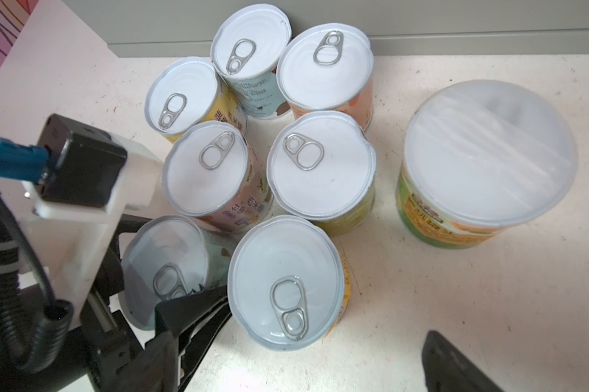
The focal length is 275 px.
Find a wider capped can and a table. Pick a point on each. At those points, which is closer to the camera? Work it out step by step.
Wider capped can: at (487, 159), depth: about 13.5 cm
Table: at (513, 307), depth: about 18.4 cm
Depths: 13.5 < 18.4
Closer to the camera: wider capped can
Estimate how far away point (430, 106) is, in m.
0.152
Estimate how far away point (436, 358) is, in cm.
8.5
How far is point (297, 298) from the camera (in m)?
0.165
